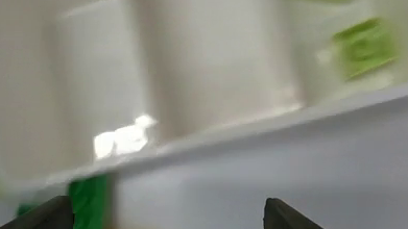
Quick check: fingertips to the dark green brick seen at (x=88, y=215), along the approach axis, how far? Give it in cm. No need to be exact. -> About 7 cm.
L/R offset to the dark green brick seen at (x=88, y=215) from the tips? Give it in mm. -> Around 62 mm to the left.
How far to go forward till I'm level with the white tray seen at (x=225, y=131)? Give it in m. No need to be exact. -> Looks like 0.06 m.
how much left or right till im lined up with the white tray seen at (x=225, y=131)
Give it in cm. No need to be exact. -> 3 cm to the right to line up with the white tray seen at (x=225, y=131).
